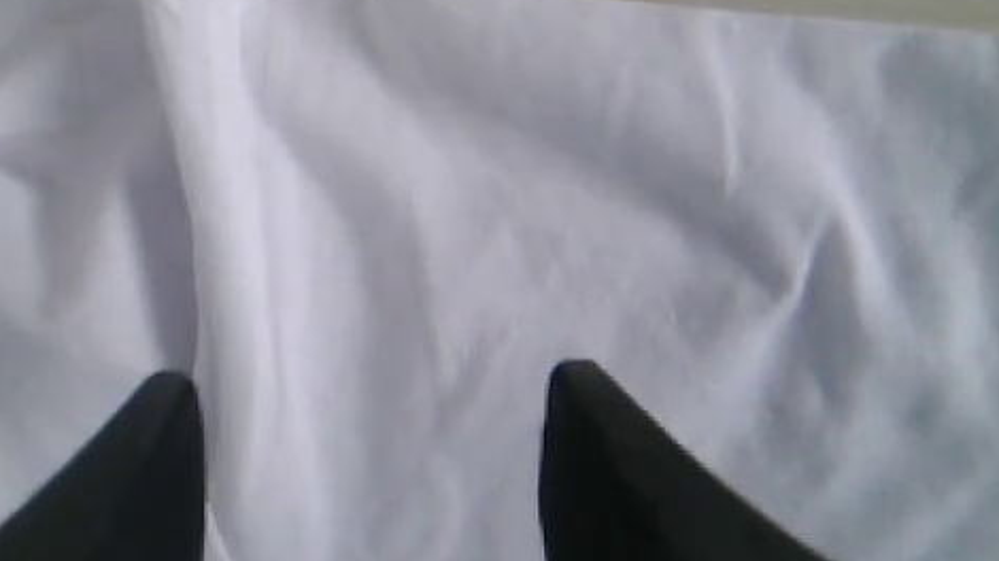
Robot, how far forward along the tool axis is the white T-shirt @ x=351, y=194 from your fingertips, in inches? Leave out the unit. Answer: 3.6
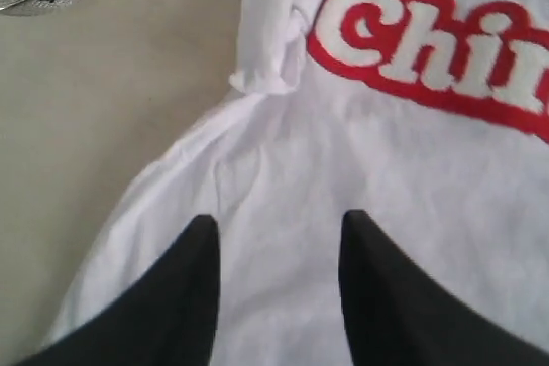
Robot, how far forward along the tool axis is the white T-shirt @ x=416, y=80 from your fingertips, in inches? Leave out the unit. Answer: 8.7
